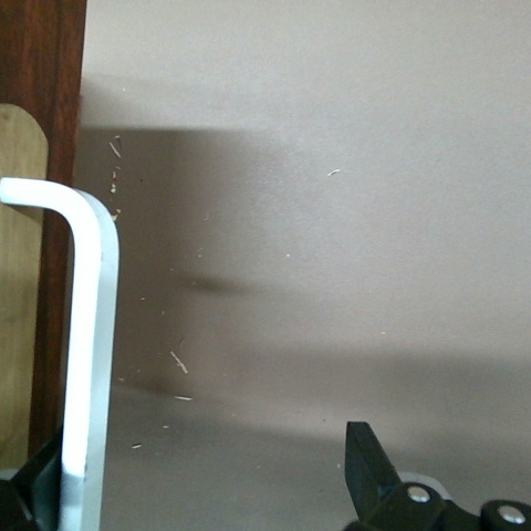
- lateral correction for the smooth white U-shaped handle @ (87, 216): left
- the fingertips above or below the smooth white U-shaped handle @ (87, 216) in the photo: below
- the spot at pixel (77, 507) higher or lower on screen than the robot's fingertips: lower
